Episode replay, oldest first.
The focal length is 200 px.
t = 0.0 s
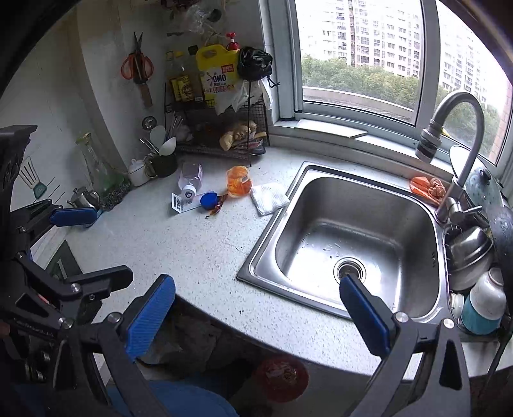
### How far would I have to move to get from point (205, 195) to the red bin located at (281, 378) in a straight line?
0.904 m

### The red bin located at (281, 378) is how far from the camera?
0.711 m

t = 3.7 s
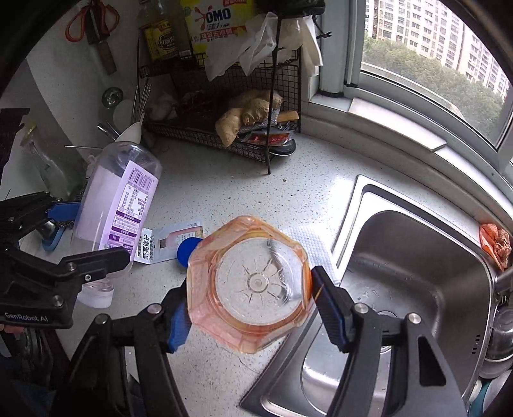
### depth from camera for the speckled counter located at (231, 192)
0.325 m

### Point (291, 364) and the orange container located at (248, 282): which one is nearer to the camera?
The orange container located at (248, 282)

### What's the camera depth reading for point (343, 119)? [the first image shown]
0.550 m

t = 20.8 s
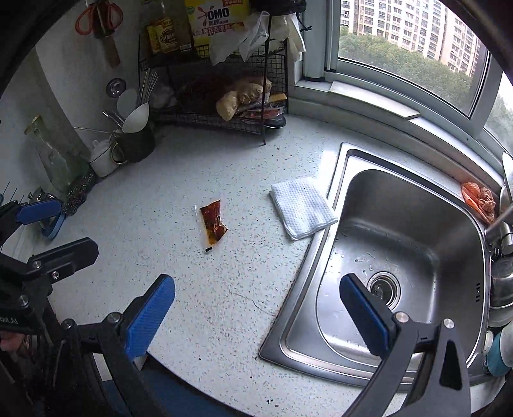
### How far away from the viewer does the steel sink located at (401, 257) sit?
0.414 m

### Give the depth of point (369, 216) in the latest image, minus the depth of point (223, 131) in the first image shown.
-0.189 m

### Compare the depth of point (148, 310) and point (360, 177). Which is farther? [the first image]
Point (360, 177)

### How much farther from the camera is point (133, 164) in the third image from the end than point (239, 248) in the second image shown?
0.462 m

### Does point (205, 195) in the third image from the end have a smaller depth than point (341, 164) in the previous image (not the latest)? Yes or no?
No

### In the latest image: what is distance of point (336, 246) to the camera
0.453 m

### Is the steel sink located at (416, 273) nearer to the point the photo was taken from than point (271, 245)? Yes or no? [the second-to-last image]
No

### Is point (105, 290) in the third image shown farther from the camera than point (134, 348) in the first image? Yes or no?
Yes

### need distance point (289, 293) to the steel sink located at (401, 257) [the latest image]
0.394 m

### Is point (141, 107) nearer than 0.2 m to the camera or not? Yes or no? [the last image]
No

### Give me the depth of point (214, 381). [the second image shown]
0.177 m

